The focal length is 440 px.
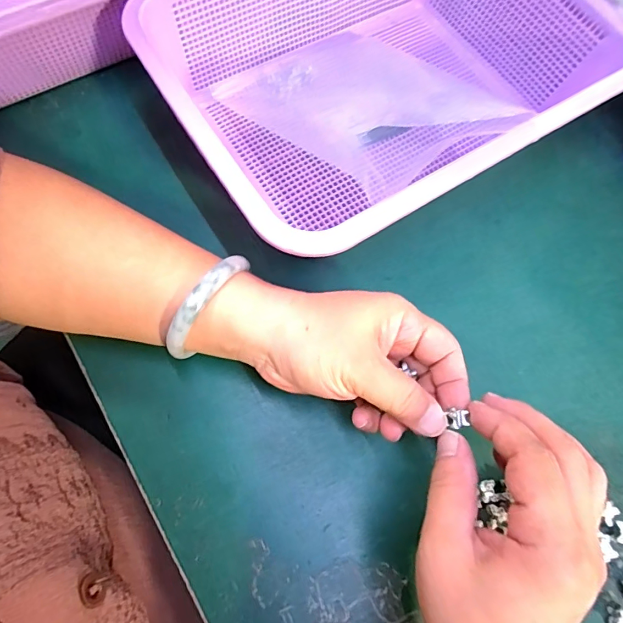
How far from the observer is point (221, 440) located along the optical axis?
0.27 meters

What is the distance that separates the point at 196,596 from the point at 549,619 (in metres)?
0.17

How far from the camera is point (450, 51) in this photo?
0.39 meters

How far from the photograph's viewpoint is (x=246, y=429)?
273 mm

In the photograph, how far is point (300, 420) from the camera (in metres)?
0.28

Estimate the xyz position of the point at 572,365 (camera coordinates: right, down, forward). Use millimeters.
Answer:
(176, 35, 310)

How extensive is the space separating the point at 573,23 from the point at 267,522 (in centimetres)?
40.9

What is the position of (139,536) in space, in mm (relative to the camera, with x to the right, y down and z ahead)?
(-113, 146, 290)

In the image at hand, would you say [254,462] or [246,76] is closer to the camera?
[254,462]

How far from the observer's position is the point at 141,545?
11.26 inches

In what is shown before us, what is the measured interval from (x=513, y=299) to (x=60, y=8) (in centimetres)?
35.5

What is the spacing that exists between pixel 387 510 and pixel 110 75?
0.39 meters

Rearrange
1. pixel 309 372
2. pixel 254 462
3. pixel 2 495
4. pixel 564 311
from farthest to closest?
pixel 564 311 > pixel 254 462 > pixel 309 372 > pixel 2 495

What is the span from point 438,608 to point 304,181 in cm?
27.1

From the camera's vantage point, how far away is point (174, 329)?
227 millimetres

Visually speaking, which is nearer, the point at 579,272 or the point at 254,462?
the point at 254,462

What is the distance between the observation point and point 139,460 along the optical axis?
261 mm

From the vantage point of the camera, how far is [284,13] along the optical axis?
34.0 cm

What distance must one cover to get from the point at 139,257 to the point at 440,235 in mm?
214

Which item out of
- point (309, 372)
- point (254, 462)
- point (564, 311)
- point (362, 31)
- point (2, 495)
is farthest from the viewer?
point (362, 31)

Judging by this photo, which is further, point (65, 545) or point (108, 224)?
point (108, 224)

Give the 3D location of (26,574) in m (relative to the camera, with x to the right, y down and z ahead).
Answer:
(-0.104, 0.096, 0.162)

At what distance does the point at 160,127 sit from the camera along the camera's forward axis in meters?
0.33
